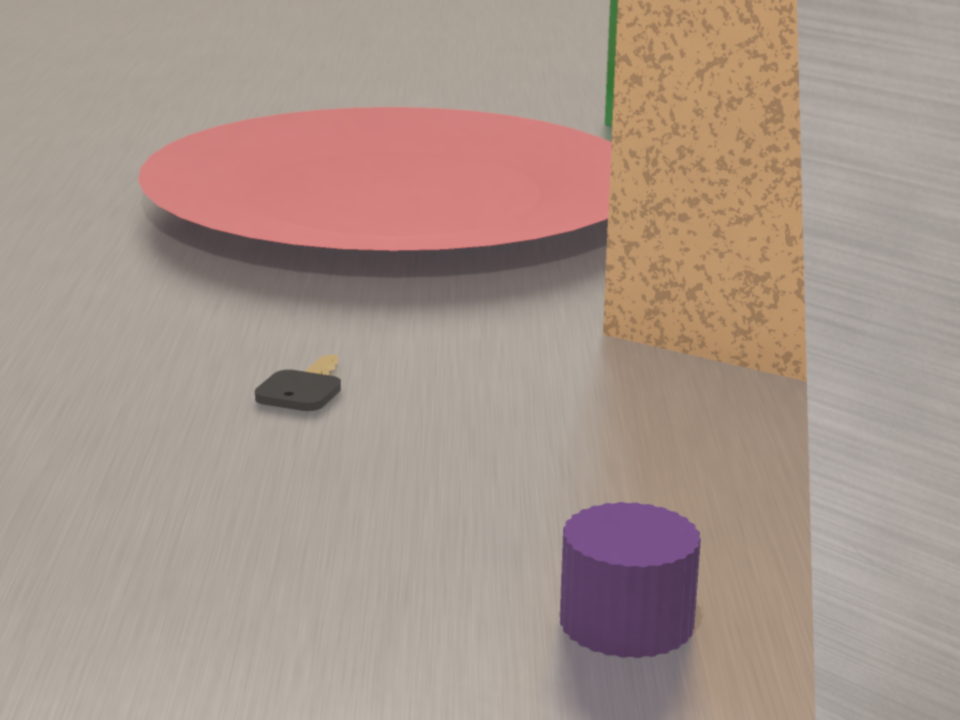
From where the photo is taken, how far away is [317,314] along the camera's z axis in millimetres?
751

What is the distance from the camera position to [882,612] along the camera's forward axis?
1.274ft

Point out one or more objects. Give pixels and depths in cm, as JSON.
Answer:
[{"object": "key", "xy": [301, 386], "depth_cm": 66.9}]

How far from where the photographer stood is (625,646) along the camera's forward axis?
0.498 m

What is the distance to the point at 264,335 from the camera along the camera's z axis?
727mm

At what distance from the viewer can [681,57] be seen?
0.675 m

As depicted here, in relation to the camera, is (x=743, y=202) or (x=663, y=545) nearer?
(x=663, y=545)

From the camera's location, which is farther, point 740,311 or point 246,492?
point 740,311

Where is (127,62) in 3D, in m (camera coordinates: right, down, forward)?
(-0.240, -0.203, 1.189)

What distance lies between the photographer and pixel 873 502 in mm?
375

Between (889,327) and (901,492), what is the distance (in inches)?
1.55

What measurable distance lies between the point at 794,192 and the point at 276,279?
0.247 meters

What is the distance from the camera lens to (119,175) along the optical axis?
3.082ft

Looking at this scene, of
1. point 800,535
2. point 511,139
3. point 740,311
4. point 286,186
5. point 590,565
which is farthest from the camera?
point 511,139

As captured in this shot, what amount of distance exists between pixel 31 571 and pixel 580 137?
0.509 m

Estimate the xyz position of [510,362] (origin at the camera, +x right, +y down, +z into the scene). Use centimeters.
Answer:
(1.2, 0.1, 70.4)

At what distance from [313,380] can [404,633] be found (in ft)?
0.605

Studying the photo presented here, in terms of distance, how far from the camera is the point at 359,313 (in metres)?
0.752
